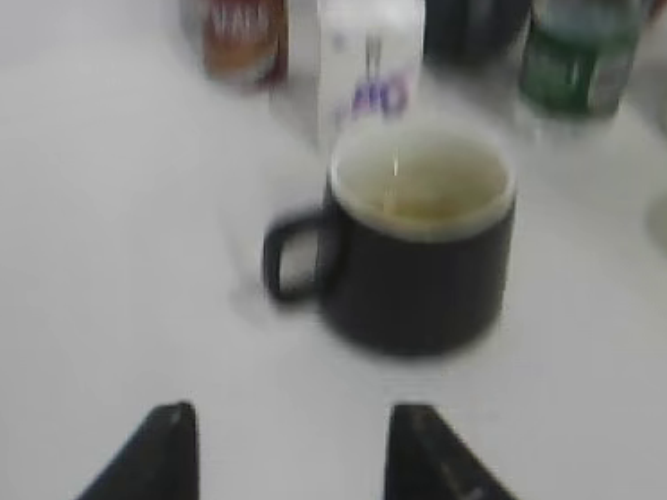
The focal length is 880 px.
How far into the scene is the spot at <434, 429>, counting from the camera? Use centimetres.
About 10.9 cm from the camera.
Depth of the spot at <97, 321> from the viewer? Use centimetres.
Maybe 42.6 cm.
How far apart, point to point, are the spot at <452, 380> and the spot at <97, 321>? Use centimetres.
It's about 17.2 cm.
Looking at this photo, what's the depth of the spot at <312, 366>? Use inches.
About 16.1 in.
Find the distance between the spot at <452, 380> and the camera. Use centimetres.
It's 40.7 cm away.
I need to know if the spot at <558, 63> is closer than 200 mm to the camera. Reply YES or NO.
NO
